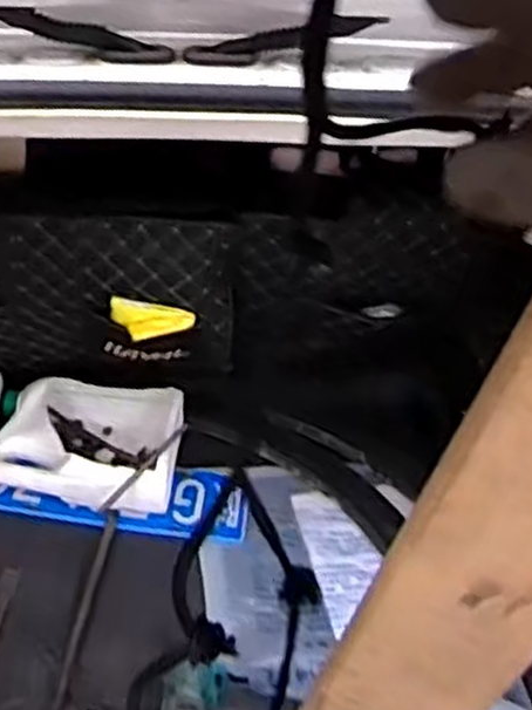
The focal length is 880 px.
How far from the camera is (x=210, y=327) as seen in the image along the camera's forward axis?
4.418ft

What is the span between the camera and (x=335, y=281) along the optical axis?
56.10 inches

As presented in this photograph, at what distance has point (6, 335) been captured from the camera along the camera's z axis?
4.537 feet

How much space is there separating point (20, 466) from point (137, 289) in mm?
343

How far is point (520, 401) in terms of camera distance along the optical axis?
276 millimetres

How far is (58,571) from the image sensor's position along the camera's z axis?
1.312 meters

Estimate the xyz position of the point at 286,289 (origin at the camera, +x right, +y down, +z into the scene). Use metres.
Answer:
(0.032, -0.114, 1.490)

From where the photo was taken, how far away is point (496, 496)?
0.308m

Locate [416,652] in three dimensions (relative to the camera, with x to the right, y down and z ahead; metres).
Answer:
(0.058, 0.114, 0.390)

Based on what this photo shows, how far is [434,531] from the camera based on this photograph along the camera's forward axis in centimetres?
32.9

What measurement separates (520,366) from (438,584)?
4.68 inches

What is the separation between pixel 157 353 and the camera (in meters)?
1.426

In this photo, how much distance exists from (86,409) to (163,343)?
25.9 centimetres

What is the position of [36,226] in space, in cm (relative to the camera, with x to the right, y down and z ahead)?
(-33.0, -18.4, 122.9)

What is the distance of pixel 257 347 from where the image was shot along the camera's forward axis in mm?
1556

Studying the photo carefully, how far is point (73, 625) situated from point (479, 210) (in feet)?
3.597
